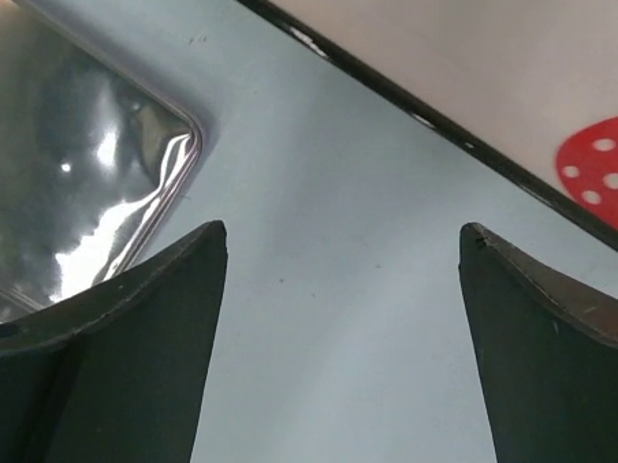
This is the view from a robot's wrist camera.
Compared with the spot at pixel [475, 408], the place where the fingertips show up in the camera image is higher.
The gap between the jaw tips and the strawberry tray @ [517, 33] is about 4.0 in.
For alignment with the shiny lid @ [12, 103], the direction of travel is left.
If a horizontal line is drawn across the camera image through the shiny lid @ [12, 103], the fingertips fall below it.
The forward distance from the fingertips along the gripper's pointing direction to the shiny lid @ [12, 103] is 2.7 in.
